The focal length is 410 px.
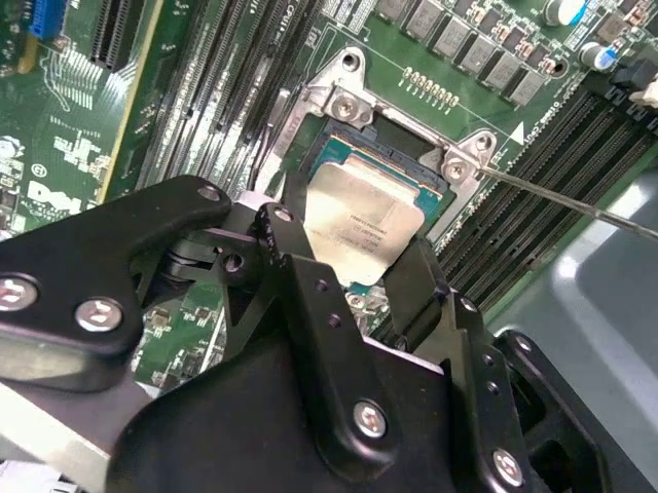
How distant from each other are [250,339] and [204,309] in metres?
0.104

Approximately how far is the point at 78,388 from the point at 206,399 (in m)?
0.018

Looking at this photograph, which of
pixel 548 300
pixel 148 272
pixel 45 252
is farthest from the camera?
pixel 548 300

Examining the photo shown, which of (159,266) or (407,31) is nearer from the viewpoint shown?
(159,266)

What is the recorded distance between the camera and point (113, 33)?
0.391 ft

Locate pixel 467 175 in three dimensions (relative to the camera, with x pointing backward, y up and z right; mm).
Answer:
(-149, 25, 51)

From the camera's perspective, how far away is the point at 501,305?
0.621 feet

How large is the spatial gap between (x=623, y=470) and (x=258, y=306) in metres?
0.085

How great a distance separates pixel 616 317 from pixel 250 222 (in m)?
0.136

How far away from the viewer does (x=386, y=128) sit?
0.471ft

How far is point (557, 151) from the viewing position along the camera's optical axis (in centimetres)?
15.0

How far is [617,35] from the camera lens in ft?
0.424

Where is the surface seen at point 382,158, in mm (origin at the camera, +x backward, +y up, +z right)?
(-142, 30, 19)

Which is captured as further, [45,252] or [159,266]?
[159,266]

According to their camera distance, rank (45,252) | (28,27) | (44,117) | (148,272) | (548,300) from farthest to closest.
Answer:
1. (548,300)
2. (44,117)
3. (28,27)
4. (148,272)
5. (45,252)

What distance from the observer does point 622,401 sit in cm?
13.3

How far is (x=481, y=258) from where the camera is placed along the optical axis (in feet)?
0.573

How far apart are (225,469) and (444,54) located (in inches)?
5.03

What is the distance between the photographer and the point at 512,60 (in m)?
0.128

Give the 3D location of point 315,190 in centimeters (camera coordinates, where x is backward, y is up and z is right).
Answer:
(-13.8, 1.8, -0.4)

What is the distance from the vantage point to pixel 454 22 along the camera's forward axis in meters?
0.121

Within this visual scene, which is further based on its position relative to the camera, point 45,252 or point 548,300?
point 548,300

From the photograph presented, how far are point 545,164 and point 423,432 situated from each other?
12.1cm
